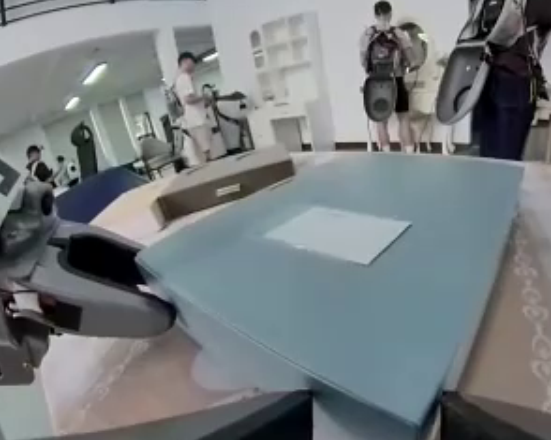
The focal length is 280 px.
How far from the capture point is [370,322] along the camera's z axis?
97 mm

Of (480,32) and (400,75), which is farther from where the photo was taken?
(400,75)

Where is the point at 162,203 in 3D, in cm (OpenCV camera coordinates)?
(-20.0, -3.1, 52.2)

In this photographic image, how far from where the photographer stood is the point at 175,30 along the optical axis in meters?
4.453

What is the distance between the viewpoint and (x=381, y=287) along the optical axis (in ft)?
0.351

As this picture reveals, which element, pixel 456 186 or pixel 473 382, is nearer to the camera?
pixel 473 382

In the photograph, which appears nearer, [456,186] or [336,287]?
[336,287]

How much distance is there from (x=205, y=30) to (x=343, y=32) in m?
2.899

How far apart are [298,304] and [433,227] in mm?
77

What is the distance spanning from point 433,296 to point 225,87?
5.461 meters

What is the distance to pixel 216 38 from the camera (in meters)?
4.604

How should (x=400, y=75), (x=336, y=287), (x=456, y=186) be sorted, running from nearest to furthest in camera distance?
(x=336, y=287) → (x=456, y=186) → (x=400, y=75)

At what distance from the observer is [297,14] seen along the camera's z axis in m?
3.397

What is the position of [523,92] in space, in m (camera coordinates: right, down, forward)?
(1.112, -0.673, 0.965)

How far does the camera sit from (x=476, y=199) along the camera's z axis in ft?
0.456

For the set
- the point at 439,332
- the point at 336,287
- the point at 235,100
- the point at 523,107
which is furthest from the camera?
the point at 235,100

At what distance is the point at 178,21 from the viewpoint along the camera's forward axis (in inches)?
170.15

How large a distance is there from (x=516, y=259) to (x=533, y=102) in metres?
1.416

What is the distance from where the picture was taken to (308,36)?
3.440 metres

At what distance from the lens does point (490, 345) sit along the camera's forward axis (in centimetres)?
13.5

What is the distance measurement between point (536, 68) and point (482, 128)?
434mm

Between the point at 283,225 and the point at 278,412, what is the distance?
10.4 cm

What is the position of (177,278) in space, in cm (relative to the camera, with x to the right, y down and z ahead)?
(-5.6, 3.1, 16.3)
